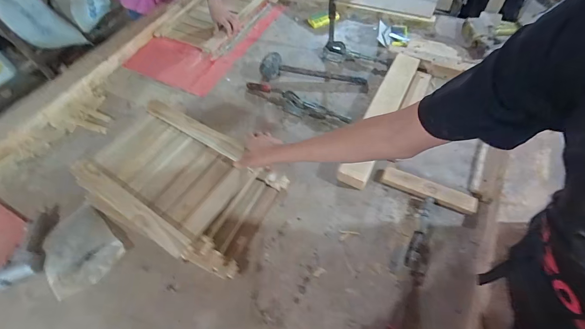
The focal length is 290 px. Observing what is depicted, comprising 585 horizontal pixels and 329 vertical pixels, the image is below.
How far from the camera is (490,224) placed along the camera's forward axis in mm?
719

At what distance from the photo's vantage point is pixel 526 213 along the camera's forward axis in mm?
663

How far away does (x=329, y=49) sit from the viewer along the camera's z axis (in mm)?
1118

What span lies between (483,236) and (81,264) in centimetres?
99.9

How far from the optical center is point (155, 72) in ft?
3.74

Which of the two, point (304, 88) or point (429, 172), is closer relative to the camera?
point (429, 172)

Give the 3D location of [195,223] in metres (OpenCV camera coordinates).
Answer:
(-0.222, 0.134, 0.655)

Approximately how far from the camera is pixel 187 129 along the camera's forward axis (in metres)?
0.83

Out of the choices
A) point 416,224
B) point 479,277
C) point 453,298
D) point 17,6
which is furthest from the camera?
point 17,6

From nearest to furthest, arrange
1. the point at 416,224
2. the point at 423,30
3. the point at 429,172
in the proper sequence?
the point at 416,224 < the point at 429,172 < the point at 423,30

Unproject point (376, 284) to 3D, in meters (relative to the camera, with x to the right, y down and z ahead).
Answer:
(0.193, 0.277, 0.663)

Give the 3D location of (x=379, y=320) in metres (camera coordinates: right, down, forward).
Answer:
(0.188, 0.336, 0.619)

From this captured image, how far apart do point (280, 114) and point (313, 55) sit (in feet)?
1.13

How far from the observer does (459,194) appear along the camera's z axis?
747 mm

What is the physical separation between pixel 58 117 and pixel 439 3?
1589 millimetres

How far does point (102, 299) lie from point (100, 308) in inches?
0.73

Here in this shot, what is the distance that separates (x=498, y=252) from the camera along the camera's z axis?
64.4 cm

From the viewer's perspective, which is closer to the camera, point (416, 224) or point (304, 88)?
point (416, 224)

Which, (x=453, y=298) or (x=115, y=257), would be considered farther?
(x=115, y=257)

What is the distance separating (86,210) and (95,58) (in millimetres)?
755

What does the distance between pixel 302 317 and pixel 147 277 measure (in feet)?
1.28

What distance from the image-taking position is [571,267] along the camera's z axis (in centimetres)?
24.6

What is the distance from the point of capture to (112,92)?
1.12 metres
